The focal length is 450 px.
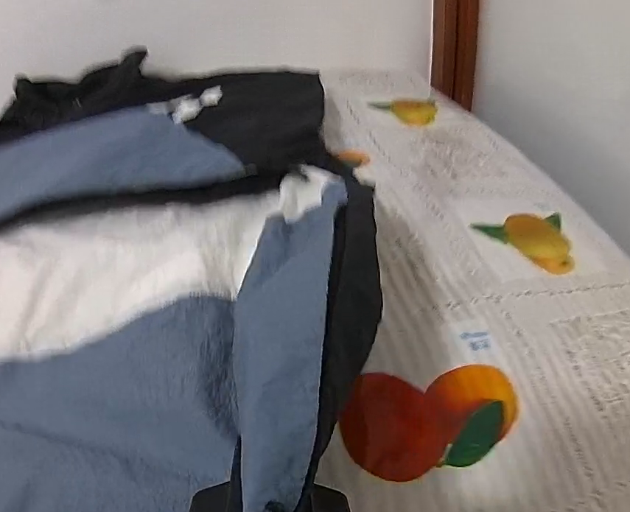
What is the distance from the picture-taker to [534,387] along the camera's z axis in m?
0.200

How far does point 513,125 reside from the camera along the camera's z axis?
0.524m

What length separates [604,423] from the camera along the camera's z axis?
18.3cm

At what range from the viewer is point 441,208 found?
0.318 meters

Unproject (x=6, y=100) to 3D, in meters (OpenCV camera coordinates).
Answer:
(-0.448, -0.257, 0.541)

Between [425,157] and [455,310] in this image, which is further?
[425,157]

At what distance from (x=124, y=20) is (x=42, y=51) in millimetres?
128

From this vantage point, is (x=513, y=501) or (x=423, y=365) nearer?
(x=513, y=501)

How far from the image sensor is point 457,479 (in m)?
0.160

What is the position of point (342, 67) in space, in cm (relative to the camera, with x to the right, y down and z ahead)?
(4.4, -27.6, 62.2)

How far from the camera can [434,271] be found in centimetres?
26.3

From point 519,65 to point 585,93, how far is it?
0.119 m

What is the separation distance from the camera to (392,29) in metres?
0.591

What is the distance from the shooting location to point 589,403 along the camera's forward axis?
192 mm

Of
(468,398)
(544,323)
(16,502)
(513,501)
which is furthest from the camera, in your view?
(544,323)

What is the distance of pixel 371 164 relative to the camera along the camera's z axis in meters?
0.369

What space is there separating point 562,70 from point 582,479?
1.381ft

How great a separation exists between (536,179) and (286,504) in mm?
365

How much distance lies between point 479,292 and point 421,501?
0.133 metres

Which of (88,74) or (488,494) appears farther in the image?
(88,74)

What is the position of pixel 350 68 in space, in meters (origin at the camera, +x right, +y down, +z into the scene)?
(0.056, -0.276, 0.624)

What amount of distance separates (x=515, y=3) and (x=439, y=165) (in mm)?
291

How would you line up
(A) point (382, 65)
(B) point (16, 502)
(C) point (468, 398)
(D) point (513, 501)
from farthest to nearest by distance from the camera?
(A) point (382, 65)
(C) point (468, 398)
(D) point (513, 501)
(B) point (16, 502)
